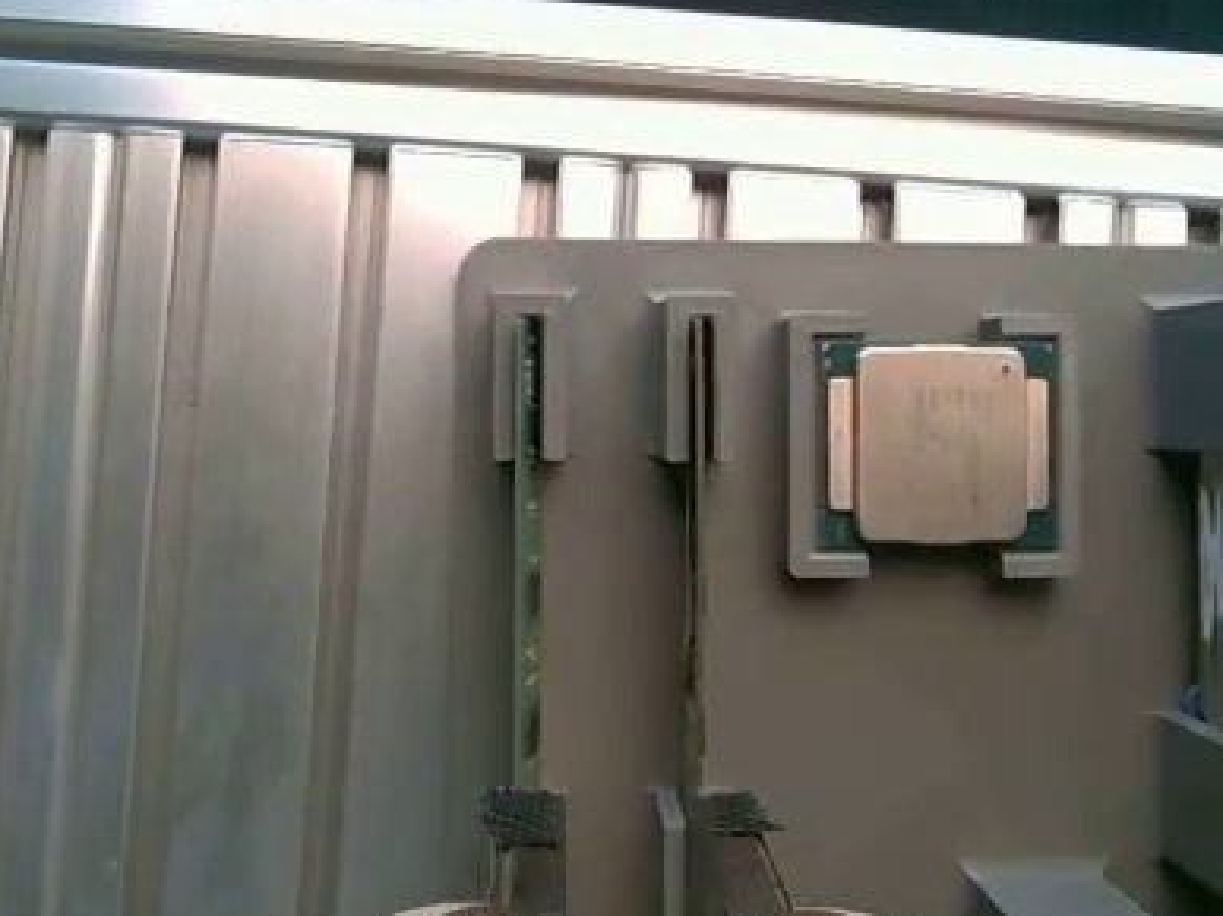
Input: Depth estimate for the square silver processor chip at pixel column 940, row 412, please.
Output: about 27.1 cm
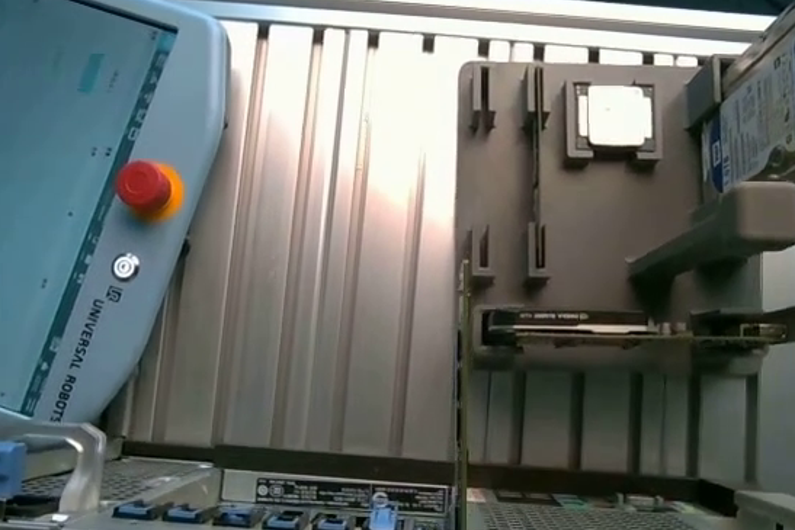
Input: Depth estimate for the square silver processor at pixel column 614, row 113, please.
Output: about 38.4 cm
